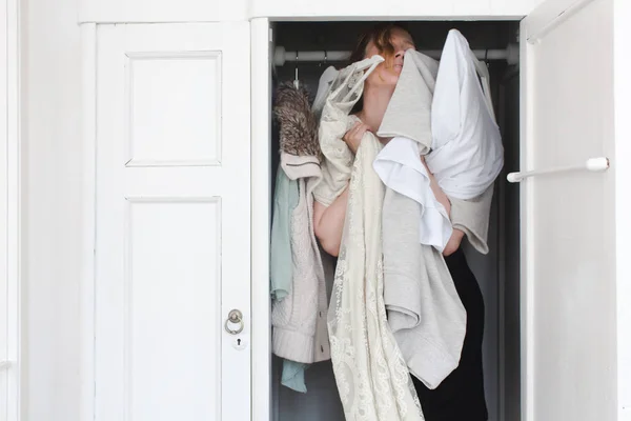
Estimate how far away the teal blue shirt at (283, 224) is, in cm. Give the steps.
Edges: (288, 176), (277, 300)
Real span: about 34.4 cm
Span in the image = sqrt((288 - 277)^2 + (300 - 176)^2) = 124 px
Focal length: about 650 px
Distance = focal length * real span / span in the image = 650 * 34.4 / 124 = 180.3 cm
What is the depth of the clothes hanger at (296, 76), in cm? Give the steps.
Edges: (296, 51), (296, 88)
Real span: about 10.8 cm
Span in the image = 88 - 51 = 37 px
Distance = focal length * real span / span in the image = 650 * 10.8 / 37 = 189.7 cm
